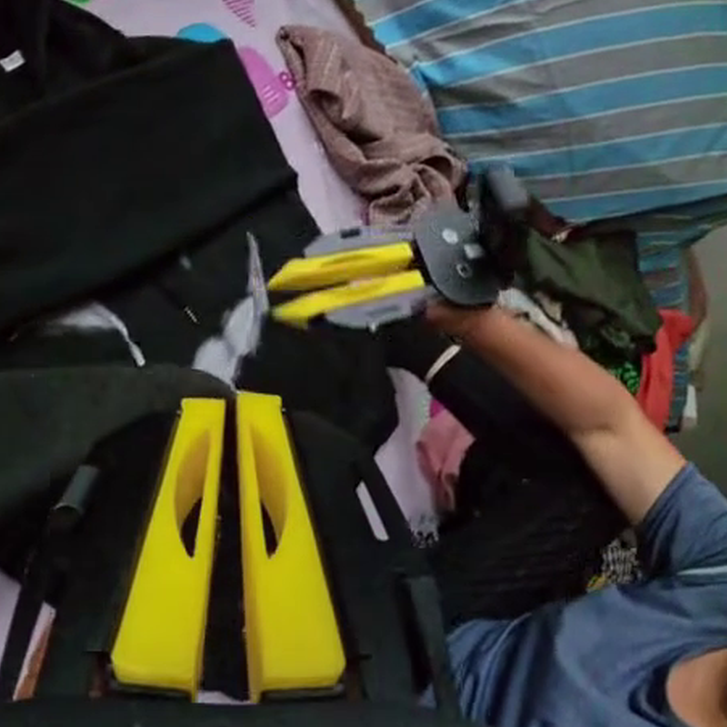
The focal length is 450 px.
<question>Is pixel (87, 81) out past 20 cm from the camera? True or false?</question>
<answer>true</answer>
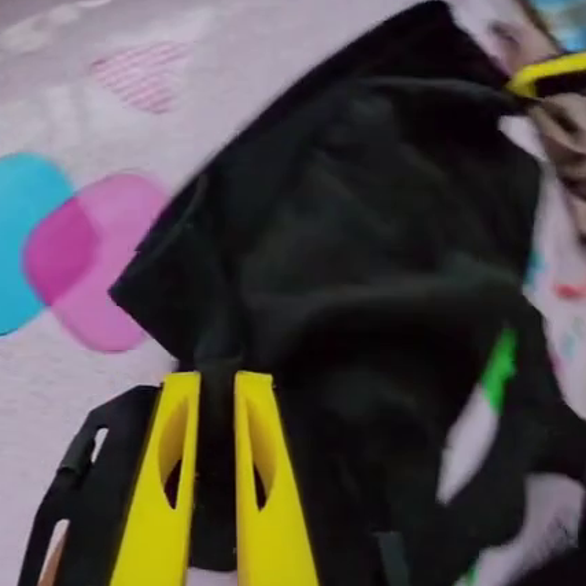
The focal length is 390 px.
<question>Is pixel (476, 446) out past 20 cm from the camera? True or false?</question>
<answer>true</answer>
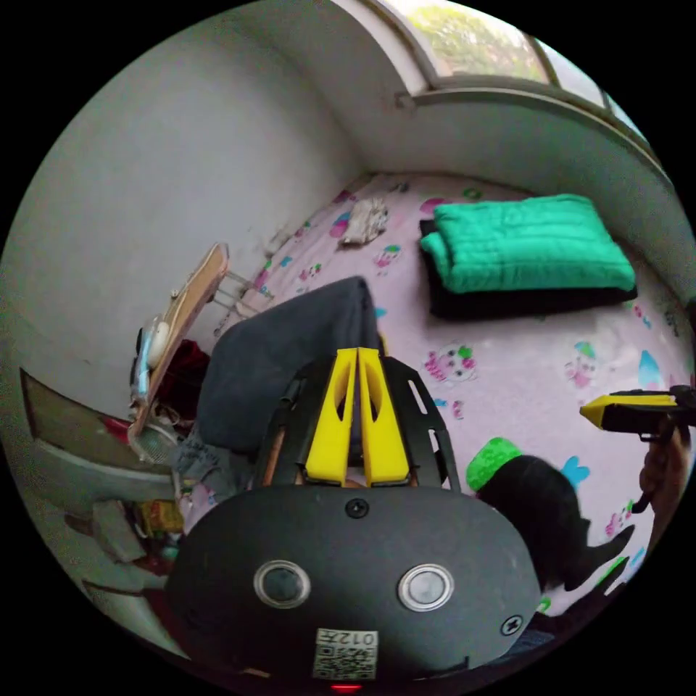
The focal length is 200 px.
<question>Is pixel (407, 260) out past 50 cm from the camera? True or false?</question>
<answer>true</answer>
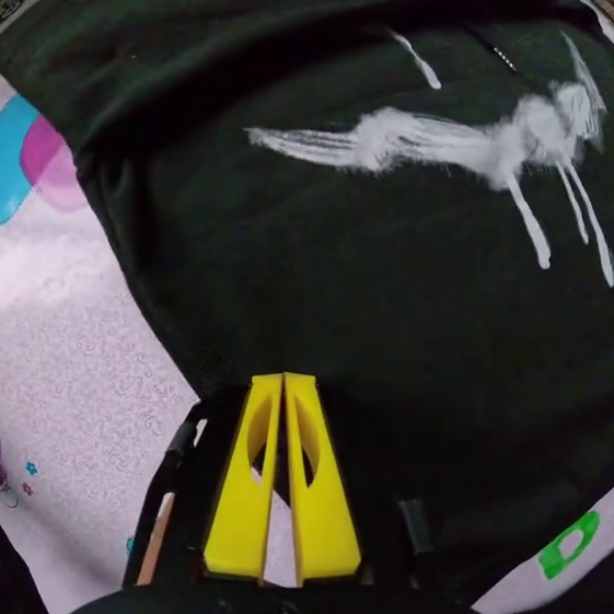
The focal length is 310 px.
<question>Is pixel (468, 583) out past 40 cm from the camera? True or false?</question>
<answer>false</answer>
